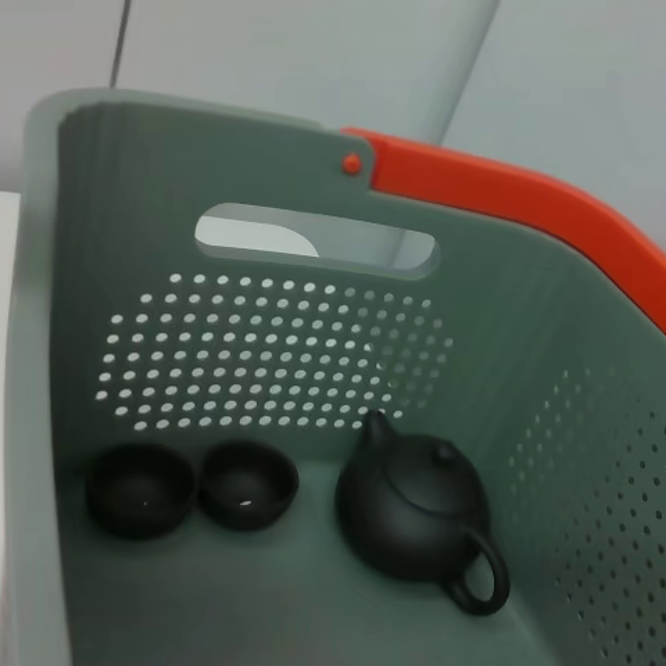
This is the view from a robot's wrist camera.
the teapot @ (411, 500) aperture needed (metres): 0.086
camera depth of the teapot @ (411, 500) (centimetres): 40.5
